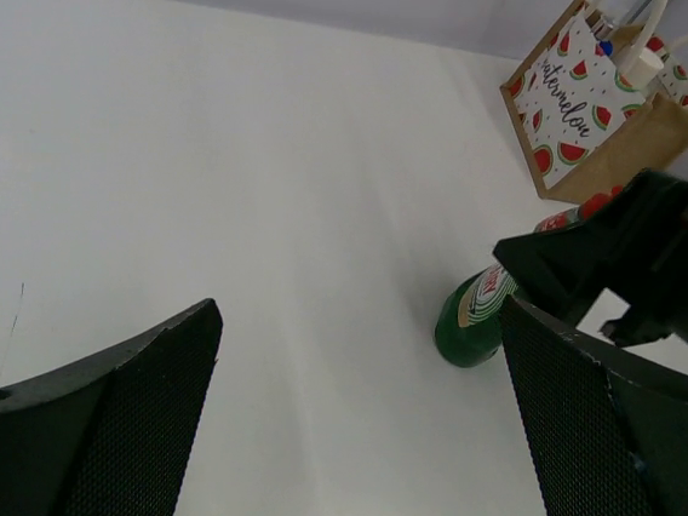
How far is the worktop located at (x=216, y=141) from the surface at (x=657, y=425), in mm? Reply in plain English. Somewhere around 448 millimeters.
So which is further, the surface at (x=89, y=234) or the worktop located at (x=216, y=141)? Reply in plain English. The more distant is the worktop located at (x=216, y=141).
Work out how far the surface at (x=393, y=99) is from the surface at (x=89, y=234). Give it in mm. Reply in plain English. Estimated: 380 millimeters.
dist the surface at (x=625, y=481) to the surface at (x=202, y=221), in mm? Reply in plain English. It comes to 377 millimeters.
For this image, determine the depth of the surface at (x=657, y=425). Give it in mm. Reply in plain English. Its depth is about 68 millimeters.
Which one is deeper in the image, the surface at (x=625, y=481) or the surface at (x=681, y=138)? Reply in plain English. That's the surface at (x=681, y=138).
